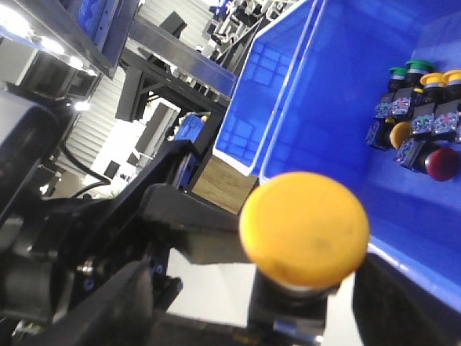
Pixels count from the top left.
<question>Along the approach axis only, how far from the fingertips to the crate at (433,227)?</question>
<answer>29.1 cm</answer>
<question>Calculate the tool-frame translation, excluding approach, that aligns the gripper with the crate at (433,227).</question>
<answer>right by 21.3 cm, down by 13.4 cm</answer>
